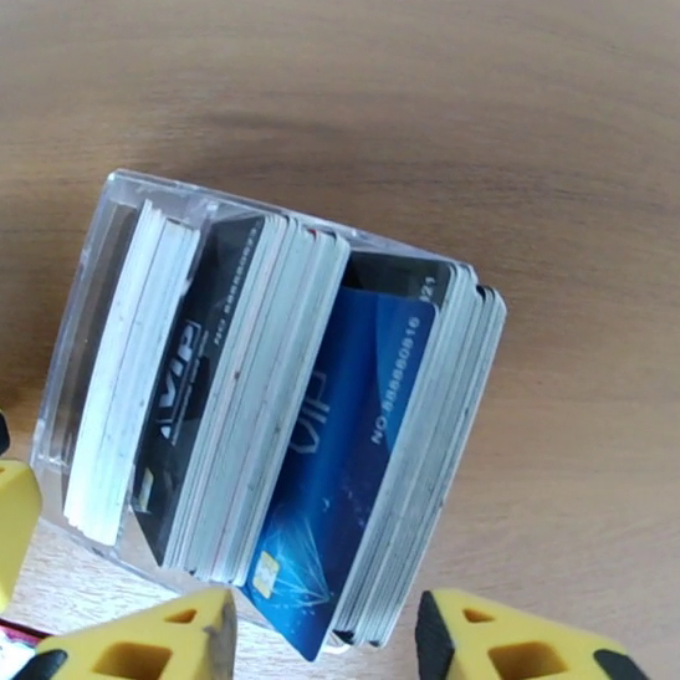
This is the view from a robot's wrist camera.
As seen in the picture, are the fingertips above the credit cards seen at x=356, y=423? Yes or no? no
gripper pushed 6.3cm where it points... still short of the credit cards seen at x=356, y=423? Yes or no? no
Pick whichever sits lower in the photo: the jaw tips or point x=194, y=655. point x=194, y=655
